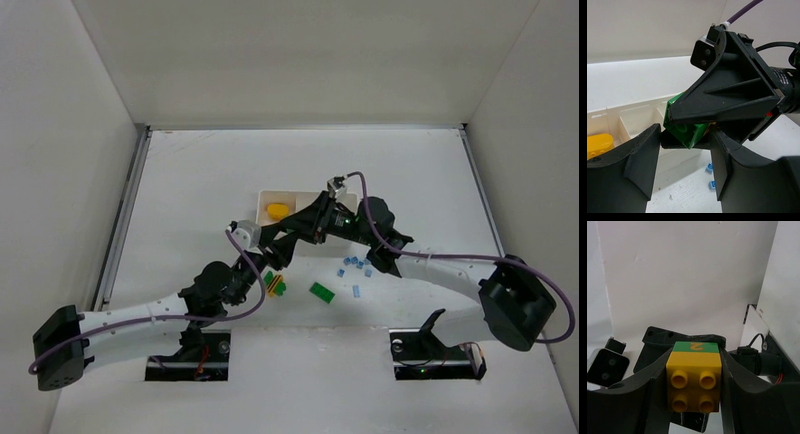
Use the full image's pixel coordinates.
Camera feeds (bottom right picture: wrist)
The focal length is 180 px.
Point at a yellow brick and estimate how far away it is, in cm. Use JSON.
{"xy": [694, 377], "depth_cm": 9.9}
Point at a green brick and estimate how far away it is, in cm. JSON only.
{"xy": [695, 347], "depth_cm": 12.4}
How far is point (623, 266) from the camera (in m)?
0.611
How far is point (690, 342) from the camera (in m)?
0.133
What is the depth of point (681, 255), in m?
0.615
